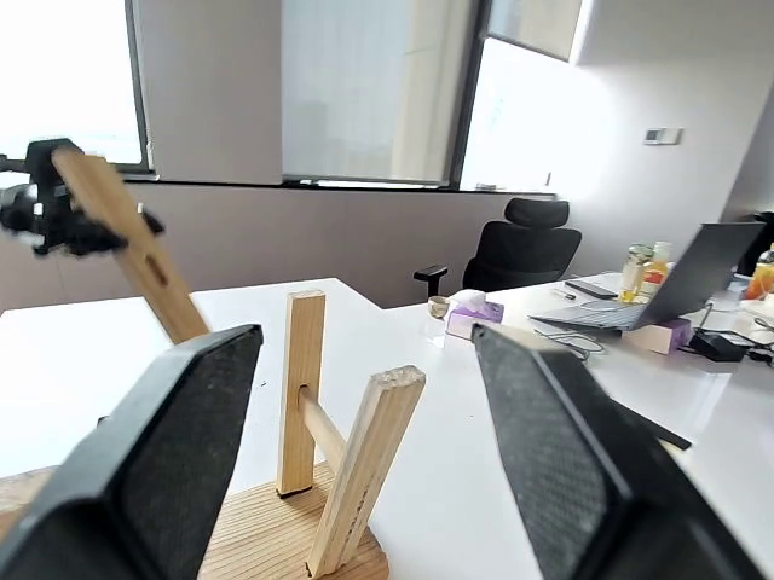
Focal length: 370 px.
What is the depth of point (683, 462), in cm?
49.9
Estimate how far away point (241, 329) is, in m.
0.097
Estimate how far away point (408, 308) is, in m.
0.932
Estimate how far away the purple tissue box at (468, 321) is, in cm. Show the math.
Real size ≈ 11.6 cm
Opposite edges: (448, 324), (502, 317)
Apparent size = sqrt((502 - 448)^2 + (324 - 317)^2) = 54 px
Depth = focal length * real size / apparent size = 370 * 11.6 / 54 = 79.5 cm
